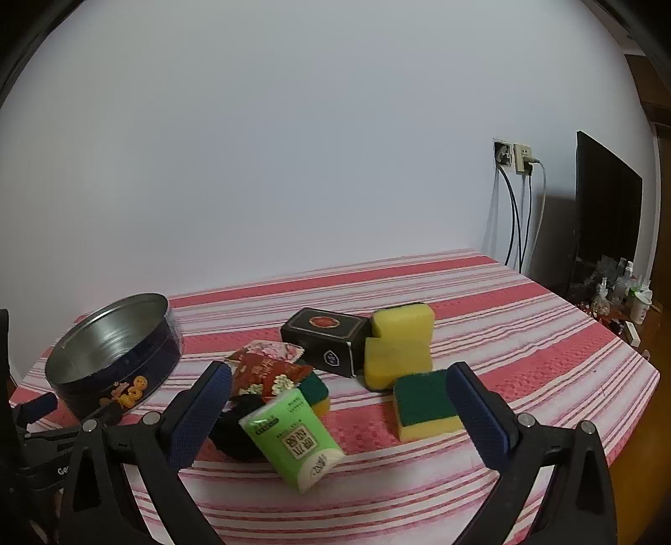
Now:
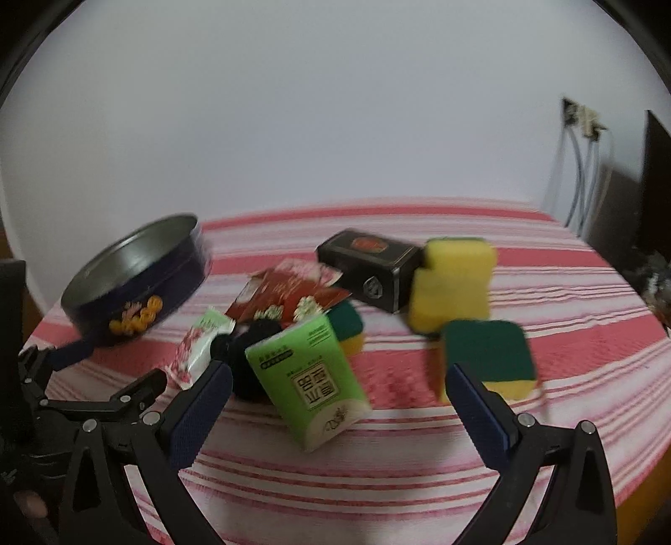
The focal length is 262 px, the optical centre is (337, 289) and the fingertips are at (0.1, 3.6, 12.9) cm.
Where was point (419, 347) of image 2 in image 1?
[376, 402]
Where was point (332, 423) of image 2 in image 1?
[316, 468]
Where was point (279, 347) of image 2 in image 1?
[267, 417]
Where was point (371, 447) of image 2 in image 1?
[351, 483]
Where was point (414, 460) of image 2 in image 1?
[388, 488]
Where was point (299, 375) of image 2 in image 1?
[286, 436]
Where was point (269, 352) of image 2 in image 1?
[261, 422]
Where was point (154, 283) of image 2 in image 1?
[139, 363]
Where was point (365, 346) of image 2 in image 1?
[332, 407]
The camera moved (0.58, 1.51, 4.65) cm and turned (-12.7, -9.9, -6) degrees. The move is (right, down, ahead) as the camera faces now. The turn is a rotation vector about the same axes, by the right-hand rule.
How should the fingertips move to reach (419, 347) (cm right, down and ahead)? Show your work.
Match in image 1: (376, 402)
Lens distortion: small
Corrected for the turn = (376, 402) rotated by (12.7, 9.9, 6) degrees = (411, 347)
Parallax in x = 411 - 419 = -8 px, too small to triangulate
Depth by eye ≈ 19.7 cm
Right of the camera ≈ 6.5 cm
Down from the camera ≈ 4.6 cm
From the fingertips = (right, down, depth) - fingertips = (6.5, 4.6, 19.7) - (0.1, 3.6, 12.9) = (6.4, 1.0, 6.8) cm
Between the fingers? no
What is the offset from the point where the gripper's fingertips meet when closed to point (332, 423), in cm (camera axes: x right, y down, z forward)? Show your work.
Match in image 1: (316, 468)
Lens distortion: too large to triangulate
Depth by eye ≈ 13.6 cm
Right of the camera ≈ -0.3 cm
Down from the camera ≈ 7.7 cm
From the fingertips = (right, down, depth) - fingertips = (-0.3, 7.7, 13.6) - (0.1, 3.6, 12.9) = (-0.4, 4.1, 0.7) cm
Between the fingers? no
